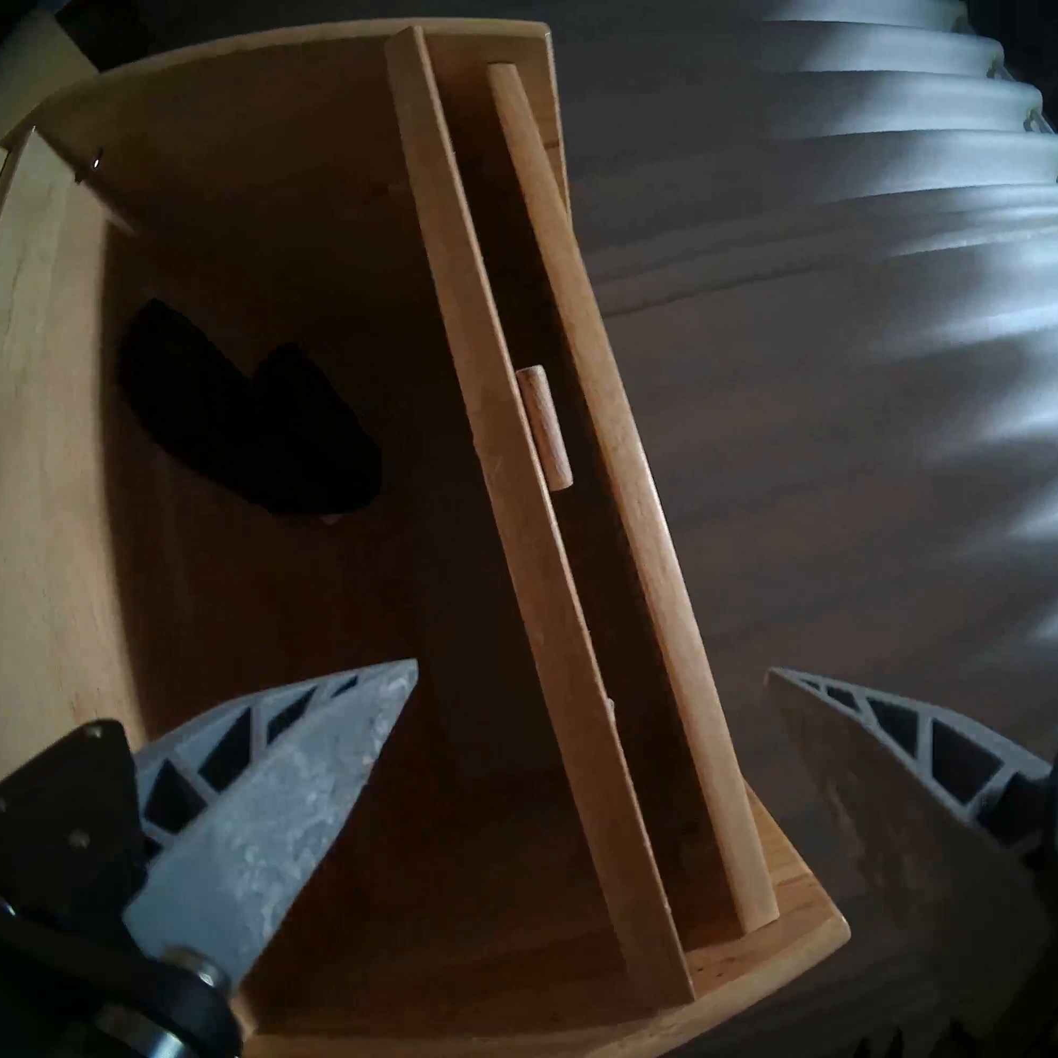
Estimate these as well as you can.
1. What's the actual width across the socks?
The width of the socks is 6.0 in.
